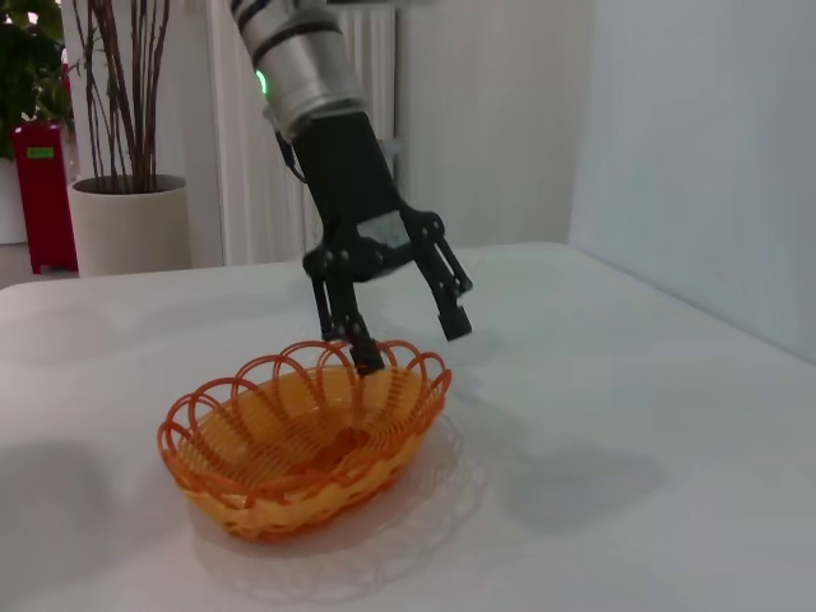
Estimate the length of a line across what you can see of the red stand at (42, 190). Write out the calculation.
True span ≈ 53.0 cm
Edges: (34, 120), (53, 269)
Apparent span = sqrt((53 - 34)^2 + (269 - 120)^2) = 150 px
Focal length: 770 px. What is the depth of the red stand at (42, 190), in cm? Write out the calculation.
Distance = focal length * true span / apparent span = 770 * 53.0 / 150 = 272.1 cm
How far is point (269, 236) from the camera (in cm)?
205.2
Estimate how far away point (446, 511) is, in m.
0.393
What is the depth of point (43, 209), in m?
2.763
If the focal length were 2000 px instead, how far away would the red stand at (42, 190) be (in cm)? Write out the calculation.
Distance = focal length * true span / apparent span = 2000 * 53.0 / 150 = 706.7 cm
